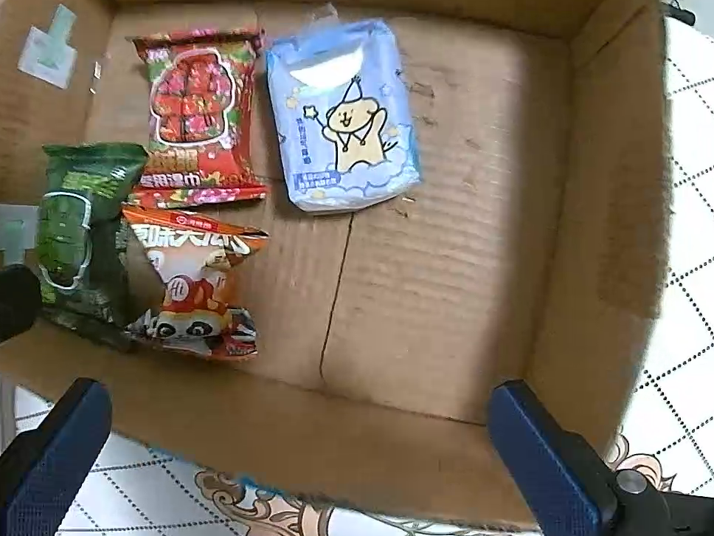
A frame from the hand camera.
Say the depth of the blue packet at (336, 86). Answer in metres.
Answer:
About 0.235 m
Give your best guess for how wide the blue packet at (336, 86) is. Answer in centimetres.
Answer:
About 7.2 cm
